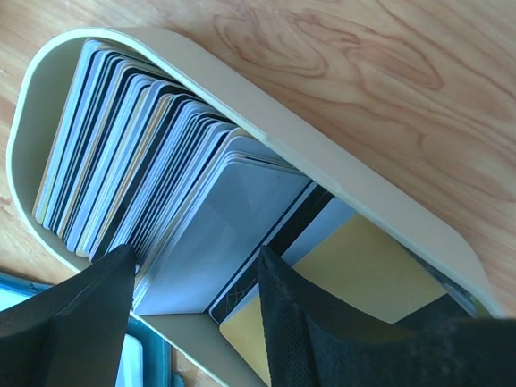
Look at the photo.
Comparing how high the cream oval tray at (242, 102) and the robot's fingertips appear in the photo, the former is higher.
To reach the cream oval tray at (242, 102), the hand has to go right.
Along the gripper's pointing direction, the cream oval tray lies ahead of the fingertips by 2.1 centimeters.
